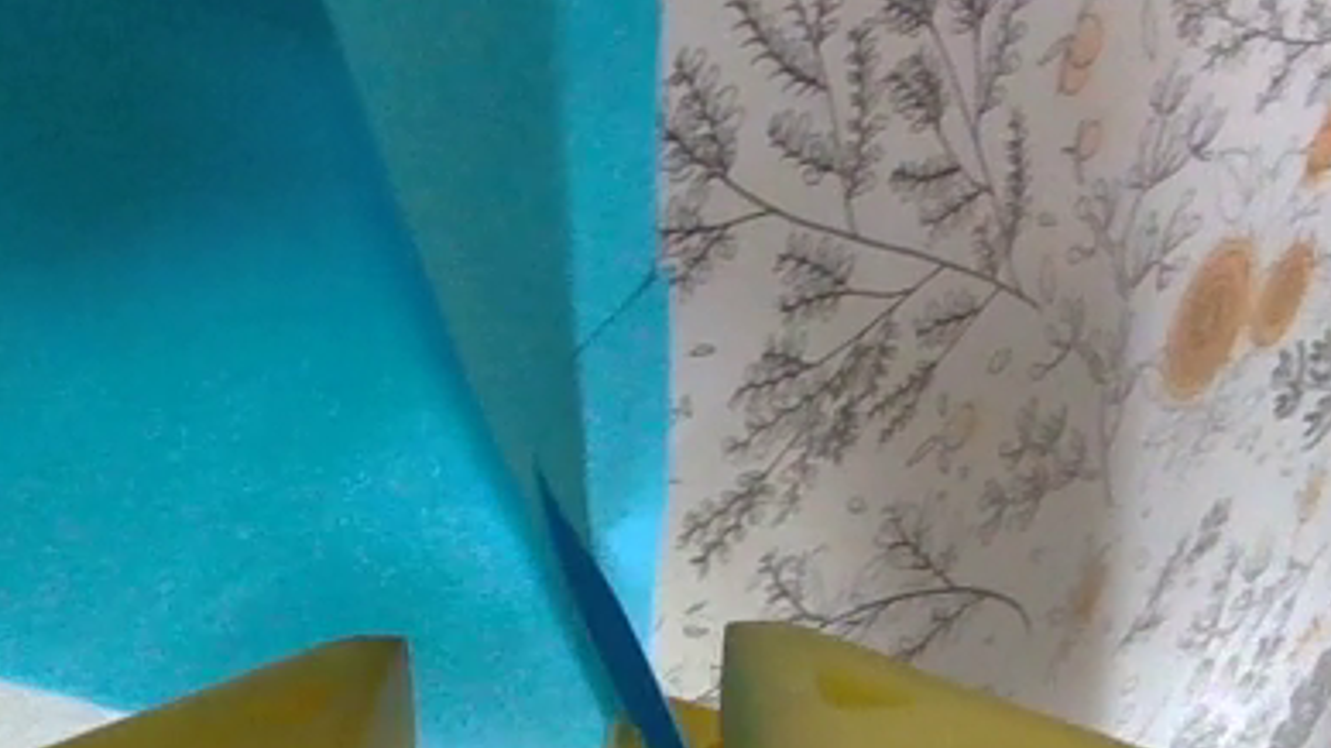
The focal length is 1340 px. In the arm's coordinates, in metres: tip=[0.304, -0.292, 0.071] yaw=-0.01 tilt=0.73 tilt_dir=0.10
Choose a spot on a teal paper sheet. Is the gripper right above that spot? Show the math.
Teal paper sheet: at (132, 372)
Where the gripper would land: (232, 431)
Gap right in the picture ≈ -0.009 m
Gap up in the picture ≈ 0.010 m
Picture right, in the arm's axes = (cos(yaw), sin(yaw)) = (cos(-0.01), sin(-0.01)) = (1.000, -0.010)
Picture up, in the arm's axes = (-sin(yaw), cos(yaw)) = (0.010, 1.000)
Move = gap right · picture right + gap up · picture up = -0.009 · (1.000, -0.010) + 0.010 · (0.010, 1.000) = (-0.009, 0.010) m
Goal = tip + move = (0.304, -0.292) + (-0.009, 0.010) = (0.295, -0.282) m
Length of the move = √((-0.009)² + 0.010²) = 0.013 m
Lined up (within 0.02 m)? 0.013 < 0.02, so yes
